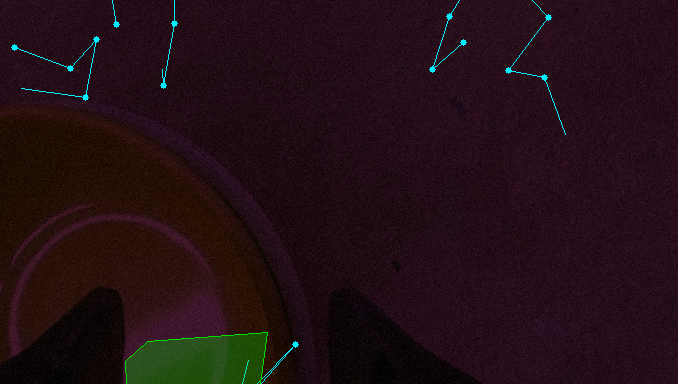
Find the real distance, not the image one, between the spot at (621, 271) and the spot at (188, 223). 11.0cm
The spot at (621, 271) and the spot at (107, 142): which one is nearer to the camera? the spot at (107, 142)
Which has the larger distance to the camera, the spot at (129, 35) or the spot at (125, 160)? the spot at (129, 35)
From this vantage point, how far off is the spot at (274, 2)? 22.0cm
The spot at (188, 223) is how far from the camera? 19.4cm
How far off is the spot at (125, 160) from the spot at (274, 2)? 7.1cm
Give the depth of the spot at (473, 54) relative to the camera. 21.5cm
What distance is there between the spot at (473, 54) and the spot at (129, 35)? 9.5cm
